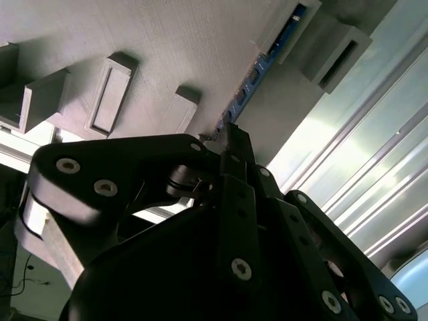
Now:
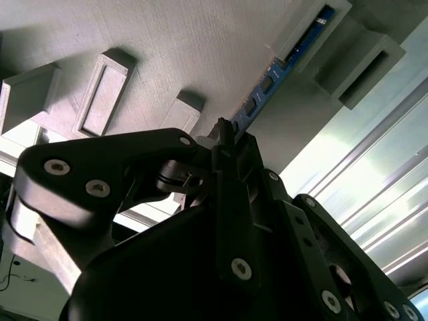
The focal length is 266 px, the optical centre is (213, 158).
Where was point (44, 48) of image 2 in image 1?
[56, 56]
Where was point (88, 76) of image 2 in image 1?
[96, 78]
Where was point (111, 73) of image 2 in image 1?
[116, 75]
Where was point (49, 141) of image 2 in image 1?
[62, 140]
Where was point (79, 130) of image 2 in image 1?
[90, 127]
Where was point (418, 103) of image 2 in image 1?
[394, 86]
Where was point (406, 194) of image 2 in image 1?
[392, 170]
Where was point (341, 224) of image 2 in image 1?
[334, 202]
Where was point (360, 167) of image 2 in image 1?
[347, 147]
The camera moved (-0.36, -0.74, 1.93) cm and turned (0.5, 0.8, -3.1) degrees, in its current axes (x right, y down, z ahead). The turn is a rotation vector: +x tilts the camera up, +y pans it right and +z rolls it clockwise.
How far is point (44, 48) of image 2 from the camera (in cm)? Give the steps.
Match in image 1: (56, 56)
Lens distortion: small
Without the rotation = (56, 56) rotated by (-0.5, -0.8, 3.1) degrees = (57, 49)
Shift in x = 57 − 44 = 13 px
Pixels from centre = 57 − 213 = -156 px
Depth = (focal length × move right − pixels from centre × move ahead) / shift = (266 × (-0.36) − (-156) × 1.93) / 13 = (-95.76 − (-301.08)) / 13 = 205.32 / 13 = 15.8 cm
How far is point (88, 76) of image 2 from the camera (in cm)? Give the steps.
Match in image 1: (96, 78)
Lens distortion: small
Without the rotation = (96, 78) rotated by (-0.5, -0.8, 3.1) degrees = (96, 74)
Shift in x = 96 − 88 = 8 px, too small to triangulate
Depth by eye ≈ 16.1 cm
